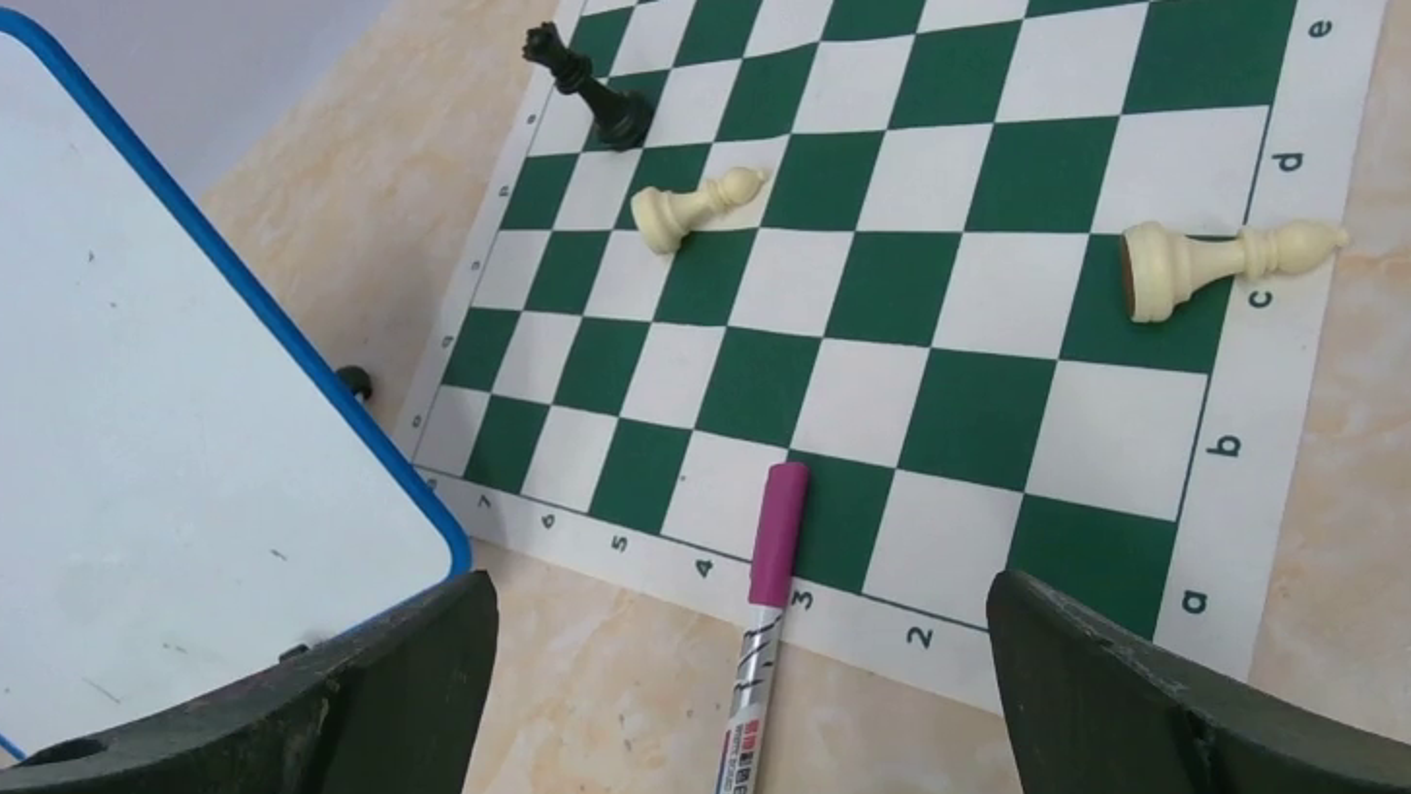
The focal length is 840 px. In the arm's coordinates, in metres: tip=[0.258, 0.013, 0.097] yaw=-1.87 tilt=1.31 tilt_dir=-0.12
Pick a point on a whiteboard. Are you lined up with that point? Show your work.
Whiteboard: at (196, 519)
Spot straight below the gripper: (927, 659)
Error right in the image: about -0.244 m
Error up in the image: about 0.060 m
Image right, in the arm's axes = (cos(yaw), sin(yaw)) = (cos(-1.87), sin(-1.87)) = (-0.295, -0.956)
Image up, in the arm's axes = (-sin(yaw), cos(yaw)) = (0.956, -0.295)
Move = error right * image right + error up * image up = -0.244 * (-0.295, -0.956) + 0.060 * (0.956, -0.295) = (0.129, 0.216) m
Target = tip + move = (0.258, 0.013) + (0.129, 0.216) = (0.387, 0.229) m
Distance to move = sqrt(0.129^2 + 0.216^2) = 0.252 m
Lined up (within 0.02 m)? 0.252 >= 0.02, so no
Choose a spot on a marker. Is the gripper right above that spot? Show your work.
Marker: at (790, 474)
Spot straight below the gripper: (927, 659)
Error right in the image: about -0.034 m
Error up in the image: about 0.055 m
Image right, in the arm's axes = (cos(yaw), sin(yaw)) = (cos(-1.87), sin(-1.87)) = (-0.295, -0.956)
Image up, in the arm's axes = (-sin(yaw), cos(yaw)) = (0.956, -0.295)
Move = error right * image right + error up * image up = -0.034 * (-0.295, -0.956) + 0.055 * (0.956, -0.295) = (0.063, 0.016) m
Target = tip + move = (0.258, 0.013) + (0.063, 0.016) = (0.321, 0.029) m
Distance to move = sqrt(0.063^2 + 0.016^2) = 0.065 m
Lined up (within 0.02 m)? 0.065 >= 0.02, so no
